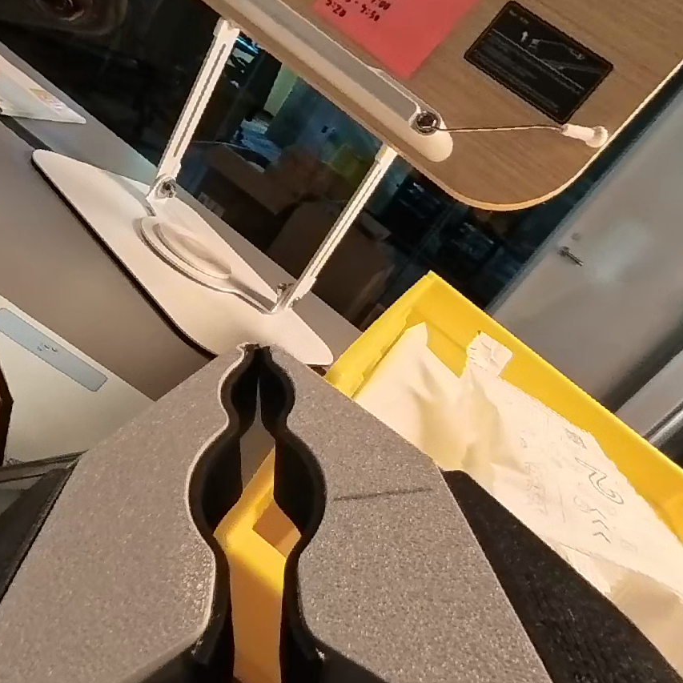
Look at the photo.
The z-distance from the camera to the spot at [100, 174] is 0.491 meters.
The distance from the camera to the spot at [330, 428] is 0.105 meters.
The spot at [487, 381] and the spot at [100, 174] sit about 0.352 meters from each other.
The vector from the spot at [210, 194] to the spot at [636, 249] has a length of 2.388 meters.
The camera depth at the spot at [134, 478] is 0.090 meters.
